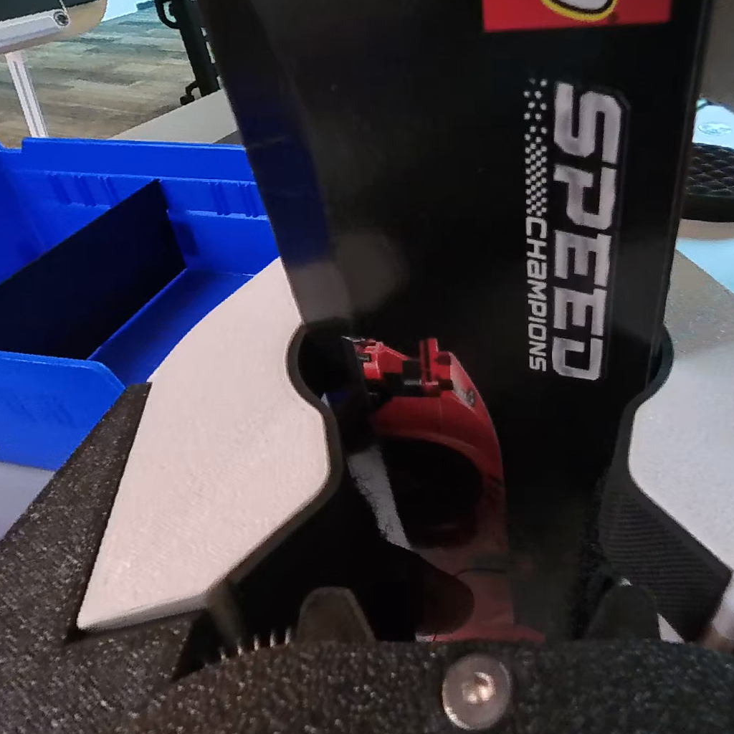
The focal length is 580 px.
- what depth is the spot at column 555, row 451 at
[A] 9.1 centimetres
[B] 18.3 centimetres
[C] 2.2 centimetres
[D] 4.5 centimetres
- [A] 9.1 centimetres
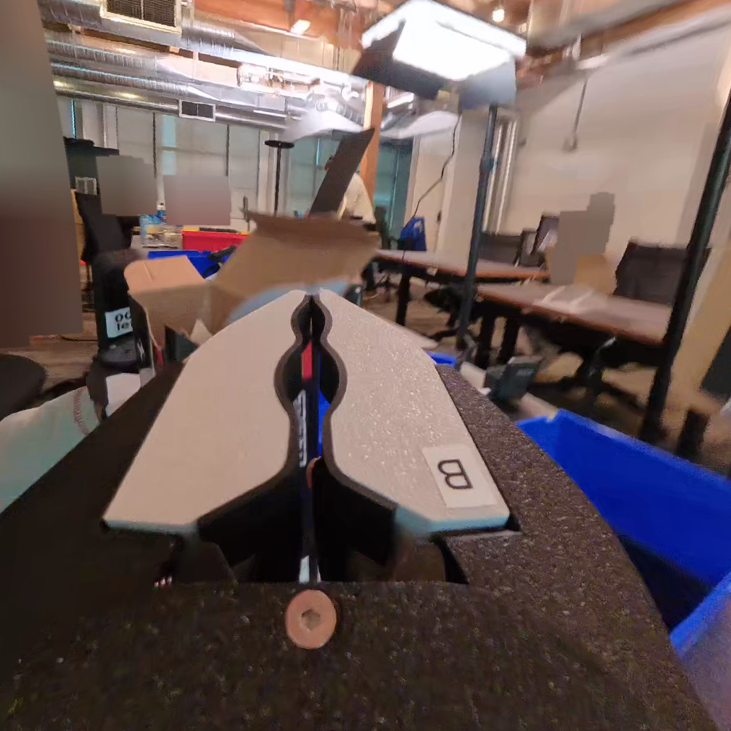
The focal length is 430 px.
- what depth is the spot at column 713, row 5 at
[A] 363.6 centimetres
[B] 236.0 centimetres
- [A] 363.6 centimetres
